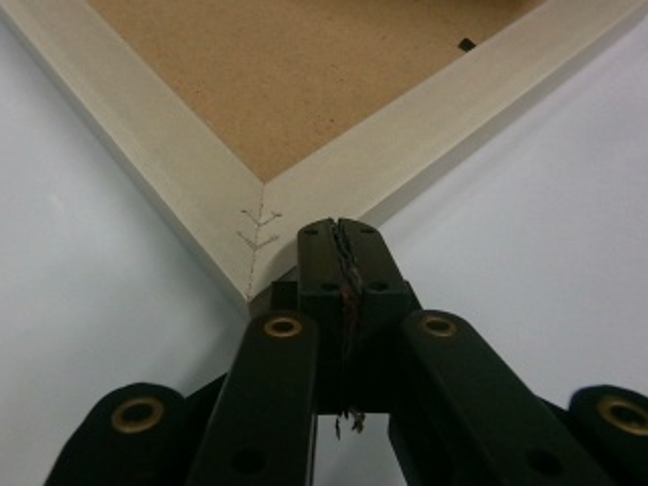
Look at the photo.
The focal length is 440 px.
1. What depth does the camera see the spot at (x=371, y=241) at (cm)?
It's about 9.6 centimetres away.
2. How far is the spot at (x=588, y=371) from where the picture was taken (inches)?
5.4 inches or so.
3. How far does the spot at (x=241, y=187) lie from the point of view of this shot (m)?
Approximately 0.121 metres.
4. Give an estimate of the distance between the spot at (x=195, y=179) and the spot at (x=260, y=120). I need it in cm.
Close to 5.7 centimetres.
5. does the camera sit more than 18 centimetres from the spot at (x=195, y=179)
no
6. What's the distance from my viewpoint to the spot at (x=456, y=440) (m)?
About 0.057 metres.
